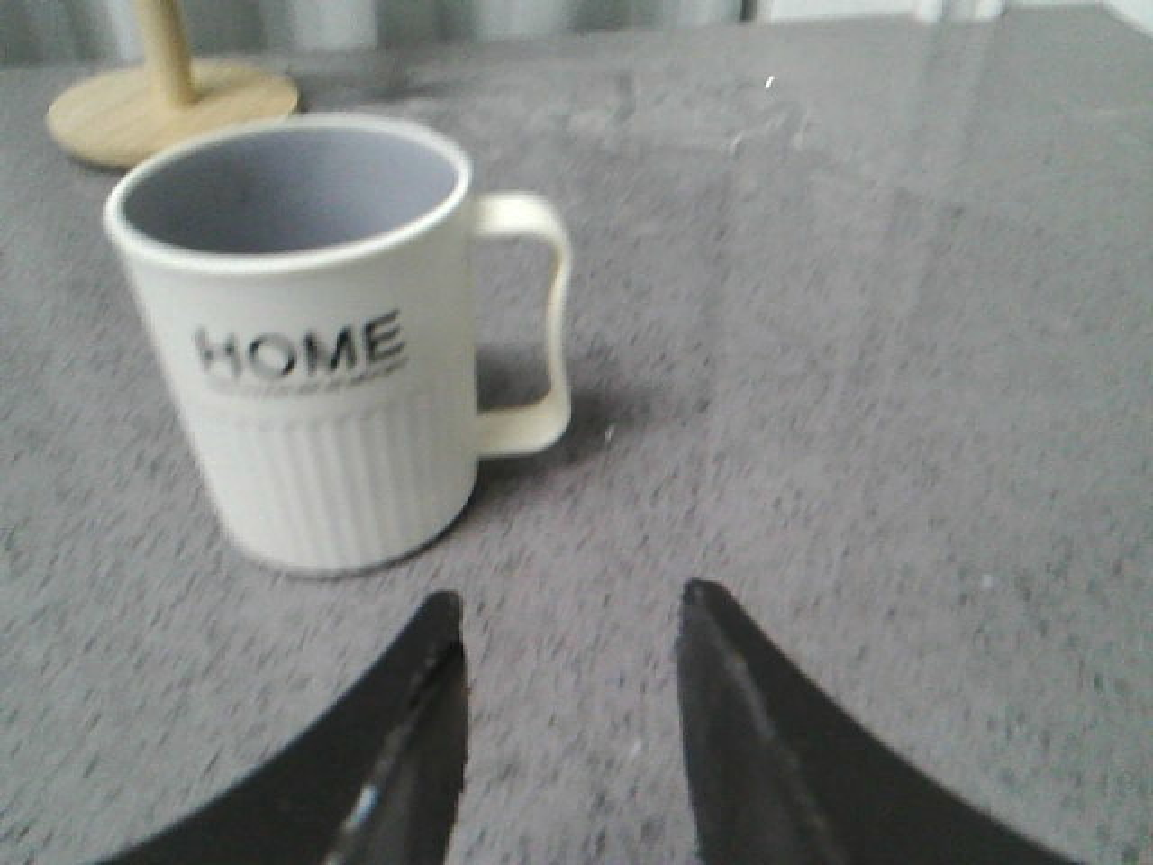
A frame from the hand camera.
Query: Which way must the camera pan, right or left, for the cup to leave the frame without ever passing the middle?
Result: right
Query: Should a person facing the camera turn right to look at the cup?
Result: yes
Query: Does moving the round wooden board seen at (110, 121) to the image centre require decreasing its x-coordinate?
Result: no
